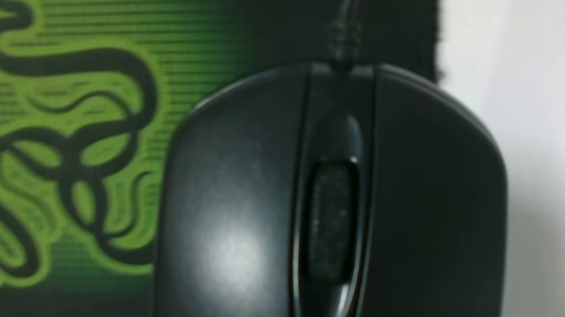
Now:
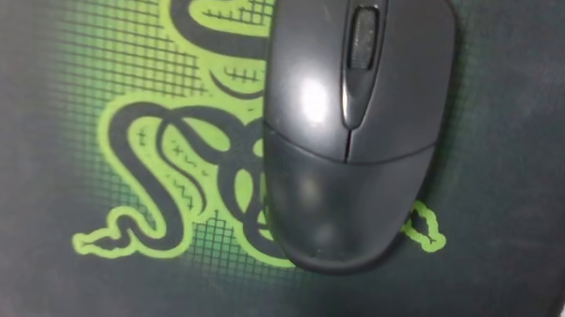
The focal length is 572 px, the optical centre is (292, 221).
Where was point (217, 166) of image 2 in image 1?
[53, 183]
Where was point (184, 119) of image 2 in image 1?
[14, 144]
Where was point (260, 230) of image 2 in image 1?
[112, 240]
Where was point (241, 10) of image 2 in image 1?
[39, 35]
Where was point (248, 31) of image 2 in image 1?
[48, 50]
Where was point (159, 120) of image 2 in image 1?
out of view
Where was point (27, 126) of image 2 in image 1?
out of view
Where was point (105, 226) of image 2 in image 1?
out of view
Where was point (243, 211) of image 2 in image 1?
[90, 222]
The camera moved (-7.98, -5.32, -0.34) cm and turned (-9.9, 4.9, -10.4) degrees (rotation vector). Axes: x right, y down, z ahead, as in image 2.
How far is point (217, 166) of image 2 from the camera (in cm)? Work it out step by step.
Match in image 1: (53, 183)
Lens distortion: small
Without the rotation = (53, 183) rotated by (9.9, -4.9, 10.4) degrees = (5, 27)
Parallax in x = 5 - 217 = -212 px
Pixels from centre = 5 - 292 = -287 px
Depth = (focal length · move right - pixels from centre · move ahead) / parallax = (572 · (-7.98) - (-287) · (-0.34)) / (-212) = (-4564.56 - 97.58) / (-212) = -4662.14 / (-212) = 22.0 cm
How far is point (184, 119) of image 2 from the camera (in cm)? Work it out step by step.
Match in image 1: (14, 144)
Lens distortion: small
Without the rotation = (14, 144) rotated by (9.9, -4.9, 10.4) degrees = (-35, -25)
Parallax in x = -35 - 184 = -219 px
Pixels from centre = -35 - 292 = -327 px
Depth = (focal length · move right - pixels from centre · move ahead) / parallax = (572 · (-7.98) - (-327) · (-0.34)) / (-219) = (-4564.56 - 111.18) / (-219) = -4675.74 / (-219) = 21.4 cm
